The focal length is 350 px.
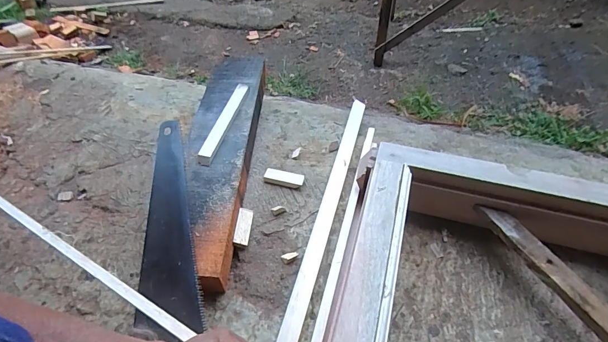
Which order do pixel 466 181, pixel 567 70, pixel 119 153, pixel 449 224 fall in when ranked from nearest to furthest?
pixel 466 181 < pixel 449 224 < pixel 119 153 < pixel 567 70

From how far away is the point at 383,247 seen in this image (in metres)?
0.468

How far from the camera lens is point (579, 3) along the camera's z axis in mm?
1487

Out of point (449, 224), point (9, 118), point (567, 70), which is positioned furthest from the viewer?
point (567, 70)

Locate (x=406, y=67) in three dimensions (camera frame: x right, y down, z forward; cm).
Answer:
(32.5, -33.1, 115.1)

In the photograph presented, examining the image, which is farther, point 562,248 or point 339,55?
point 339,55

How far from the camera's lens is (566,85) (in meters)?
1.052

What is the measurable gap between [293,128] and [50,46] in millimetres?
1069

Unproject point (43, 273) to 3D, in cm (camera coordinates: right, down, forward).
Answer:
(-44.4, 17.6, 56.9)

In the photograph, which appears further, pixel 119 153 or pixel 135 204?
pixel 119 153

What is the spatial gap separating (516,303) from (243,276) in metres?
0.411

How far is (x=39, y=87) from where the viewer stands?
908 millimetres

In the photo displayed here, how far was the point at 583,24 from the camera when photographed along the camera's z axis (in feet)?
4.432

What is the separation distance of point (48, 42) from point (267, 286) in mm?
1296

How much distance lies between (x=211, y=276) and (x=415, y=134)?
0.541 metres

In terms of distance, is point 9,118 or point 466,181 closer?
point 466,181

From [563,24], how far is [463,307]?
1.309 meters

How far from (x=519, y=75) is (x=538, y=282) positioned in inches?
30.13

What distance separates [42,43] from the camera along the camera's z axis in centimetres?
122.7

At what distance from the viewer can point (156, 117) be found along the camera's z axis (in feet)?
2.702

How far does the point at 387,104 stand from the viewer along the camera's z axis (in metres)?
1.026

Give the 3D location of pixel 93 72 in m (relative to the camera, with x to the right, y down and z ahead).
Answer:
(-0.610, -0.284, 0.982)

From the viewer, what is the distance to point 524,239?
0.530m
